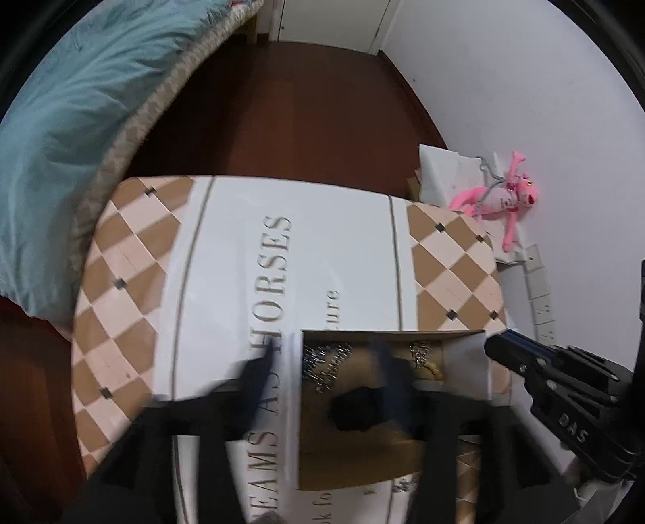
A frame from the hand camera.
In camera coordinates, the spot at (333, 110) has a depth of 104.4 cm.
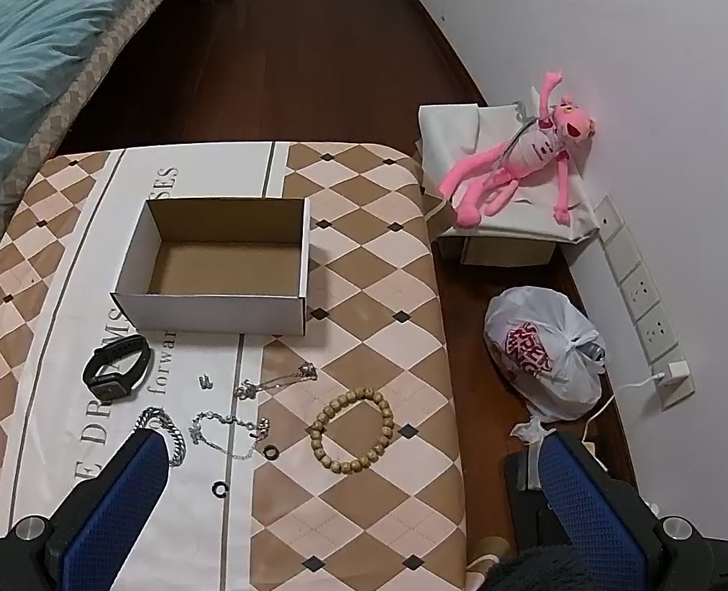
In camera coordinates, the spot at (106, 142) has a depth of 122.4 cm.
